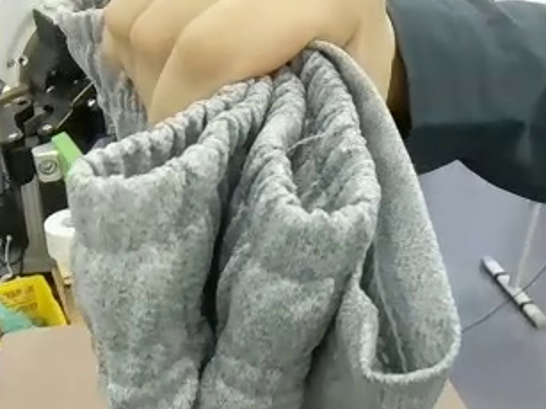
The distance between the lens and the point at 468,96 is 28.1cm.
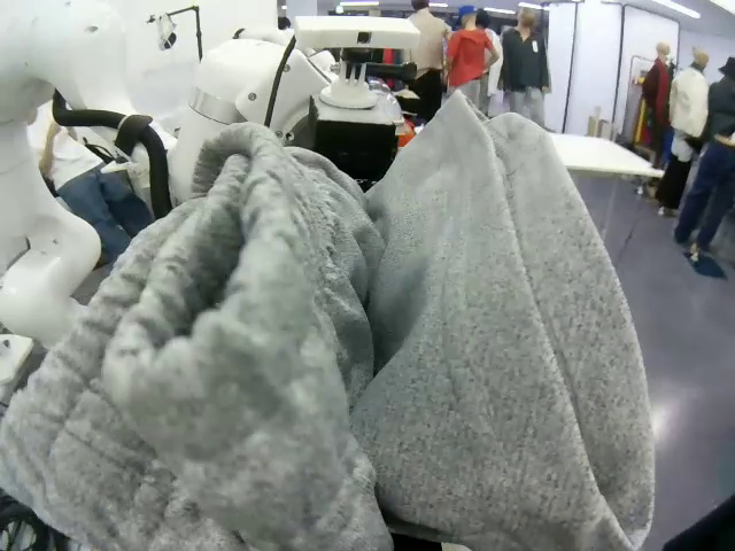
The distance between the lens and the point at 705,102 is 231.8cm.
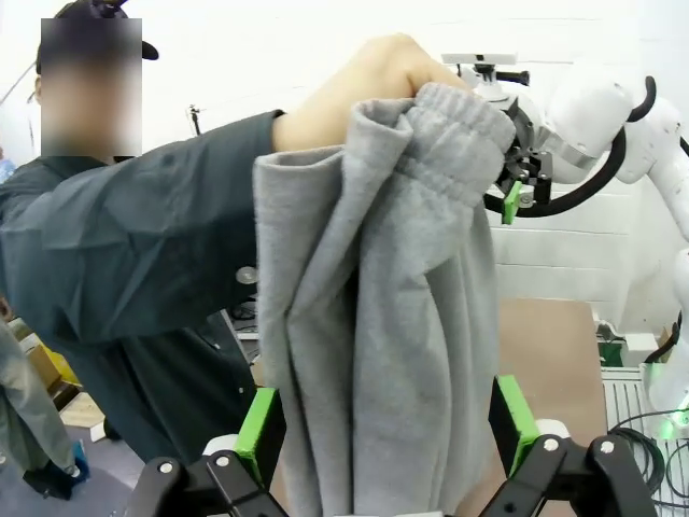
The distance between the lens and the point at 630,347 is 127.9cm.
